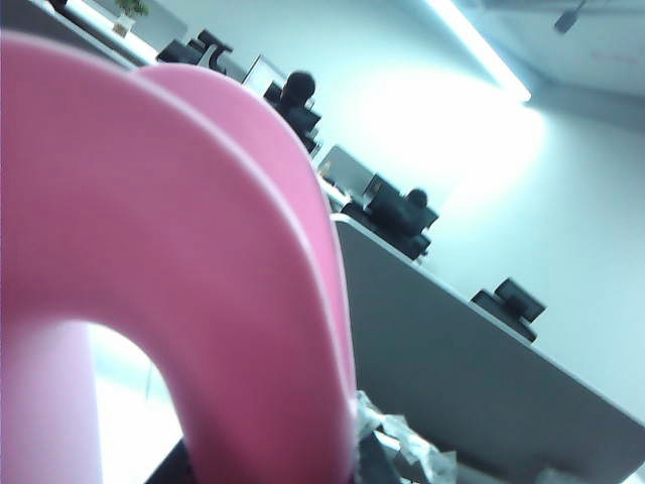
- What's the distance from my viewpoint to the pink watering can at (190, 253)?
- Roughly 0.07 metres
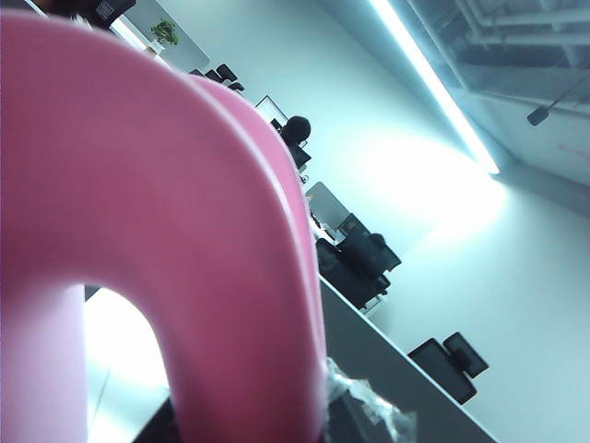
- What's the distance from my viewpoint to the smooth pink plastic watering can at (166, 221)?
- Roughly 0.07 metres
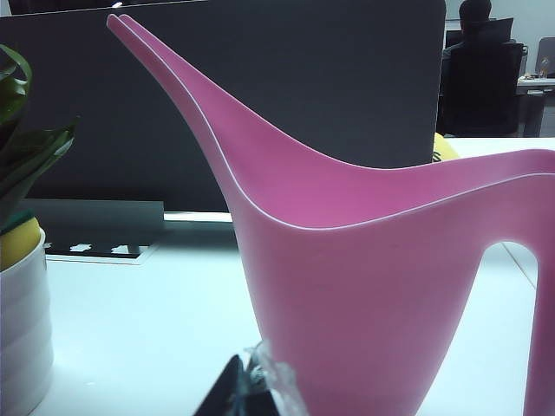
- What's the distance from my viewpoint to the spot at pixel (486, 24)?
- Roughly 2.43 metres
